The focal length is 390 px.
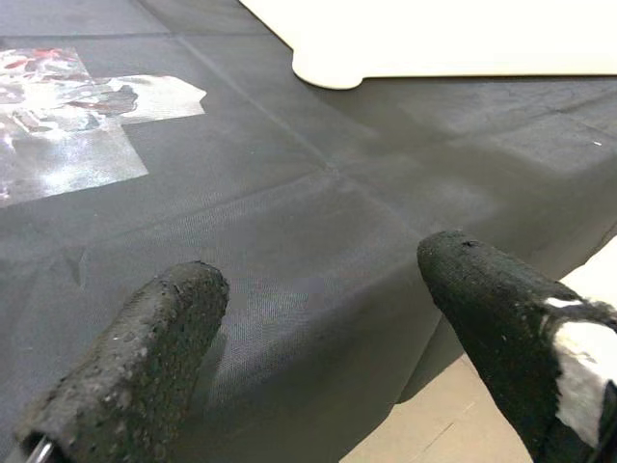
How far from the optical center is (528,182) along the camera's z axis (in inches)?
9.18

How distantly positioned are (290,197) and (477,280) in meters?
0.111

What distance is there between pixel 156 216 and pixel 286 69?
180mm

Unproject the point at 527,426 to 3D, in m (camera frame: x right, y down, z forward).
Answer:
(0.038, 0.034, 0.068)

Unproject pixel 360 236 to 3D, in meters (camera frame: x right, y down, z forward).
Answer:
(0.021, 0.001, 0.169)

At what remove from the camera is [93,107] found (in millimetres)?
198

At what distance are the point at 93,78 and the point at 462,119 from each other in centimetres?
24.1

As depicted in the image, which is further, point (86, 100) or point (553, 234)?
point (553, 234)

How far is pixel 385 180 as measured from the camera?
0.663 ft

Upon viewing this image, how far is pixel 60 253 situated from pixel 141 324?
8.3 cm

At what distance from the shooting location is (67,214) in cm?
14.2

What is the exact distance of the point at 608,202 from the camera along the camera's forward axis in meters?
0.289

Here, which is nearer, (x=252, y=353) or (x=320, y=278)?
(x=252, y=353)

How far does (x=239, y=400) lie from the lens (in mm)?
119

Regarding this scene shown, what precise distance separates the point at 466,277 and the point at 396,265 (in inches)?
3.15

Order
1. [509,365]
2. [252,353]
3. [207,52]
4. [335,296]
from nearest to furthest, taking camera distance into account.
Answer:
1. [509,365]
2. [252,353]
3. [335,296]
4. [207,52]

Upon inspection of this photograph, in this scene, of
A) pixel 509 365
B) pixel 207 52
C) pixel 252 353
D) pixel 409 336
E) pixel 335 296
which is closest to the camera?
pixel 509 365

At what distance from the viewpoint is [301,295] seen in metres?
0.139

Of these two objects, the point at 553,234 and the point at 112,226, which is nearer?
the point at 112,226

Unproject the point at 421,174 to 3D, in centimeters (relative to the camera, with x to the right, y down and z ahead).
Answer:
(6.1, -3.4, 21.4)

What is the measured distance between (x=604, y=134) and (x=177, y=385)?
1.199 feet

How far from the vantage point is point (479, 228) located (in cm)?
19.3

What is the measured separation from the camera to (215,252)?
14.4 cm
